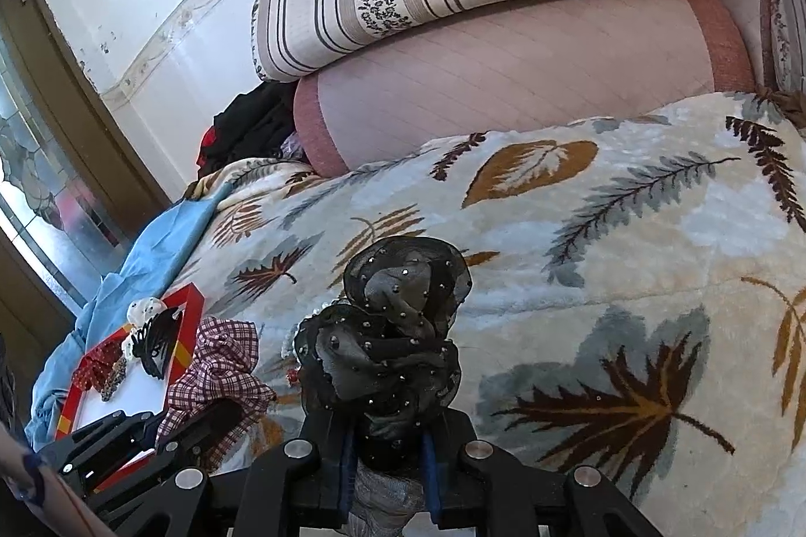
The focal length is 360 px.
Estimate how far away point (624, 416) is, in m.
0.14
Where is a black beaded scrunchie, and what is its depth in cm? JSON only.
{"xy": [377, 357], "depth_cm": 8.7}
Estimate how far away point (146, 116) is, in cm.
103.5
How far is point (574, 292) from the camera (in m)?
0.21
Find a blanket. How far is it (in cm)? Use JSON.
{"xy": [655, 322], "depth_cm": 16.7}
